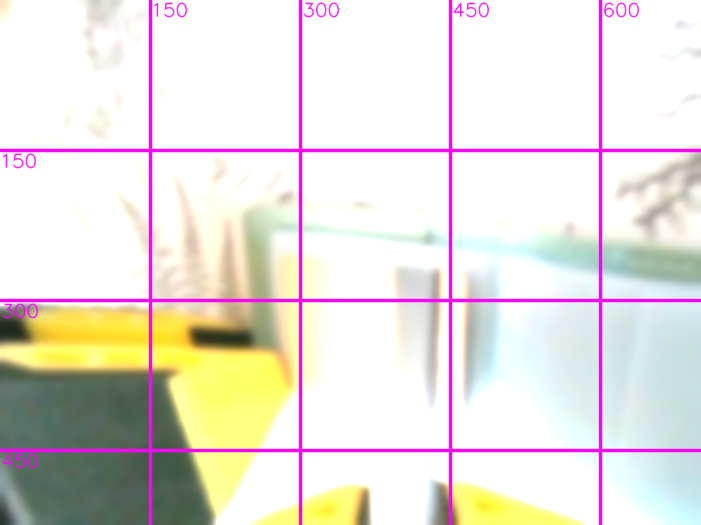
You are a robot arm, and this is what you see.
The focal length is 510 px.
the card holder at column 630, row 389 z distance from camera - 10 centimetres
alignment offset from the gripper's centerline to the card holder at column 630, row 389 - 4 centimetres right / 2 centimetres up
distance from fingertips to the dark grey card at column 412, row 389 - 3 centimetres
